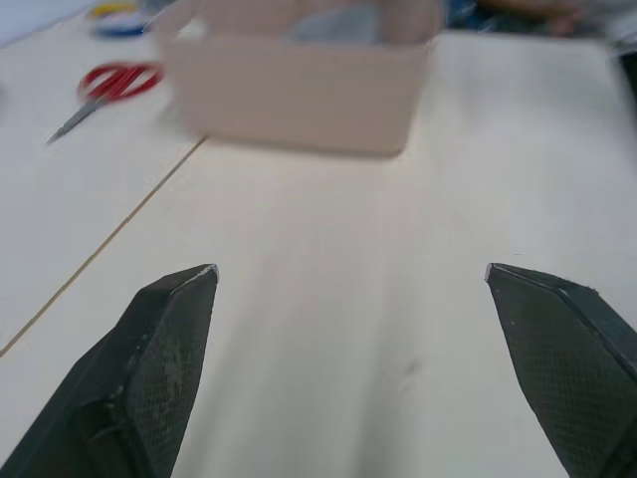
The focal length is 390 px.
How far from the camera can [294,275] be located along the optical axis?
0.268m

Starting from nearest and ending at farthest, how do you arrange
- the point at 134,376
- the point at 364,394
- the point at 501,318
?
1. the point at 134,376
2. the point at 501,318
3. the point at 364,394

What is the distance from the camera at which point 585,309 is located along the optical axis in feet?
0.220

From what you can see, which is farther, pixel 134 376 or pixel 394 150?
pixel 394 150

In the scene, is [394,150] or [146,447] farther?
[394,150]

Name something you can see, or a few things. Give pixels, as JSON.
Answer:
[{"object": "container", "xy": [300, 90]}]

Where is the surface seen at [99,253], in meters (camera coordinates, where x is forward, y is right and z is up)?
(0.288, -0.163, -0.012)

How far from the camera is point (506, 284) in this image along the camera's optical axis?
0.299 ft

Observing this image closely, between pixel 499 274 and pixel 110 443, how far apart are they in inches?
3.37

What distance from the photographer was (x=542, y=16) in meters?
0.839

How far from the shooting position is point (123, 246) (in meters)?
0.294

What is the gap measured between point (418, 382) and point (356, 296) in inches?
2.62

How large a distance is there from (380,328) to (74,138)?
358 millimetres

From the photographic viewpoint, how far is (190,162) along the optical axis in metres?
0.366

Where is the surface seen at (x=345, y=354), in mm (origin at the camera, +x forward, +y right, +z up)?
(224, 15, -67)

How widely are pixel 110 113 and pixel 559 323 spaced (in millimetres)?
468

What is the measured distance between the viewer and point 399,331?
0.233 m

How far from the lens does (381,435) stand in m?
0.191
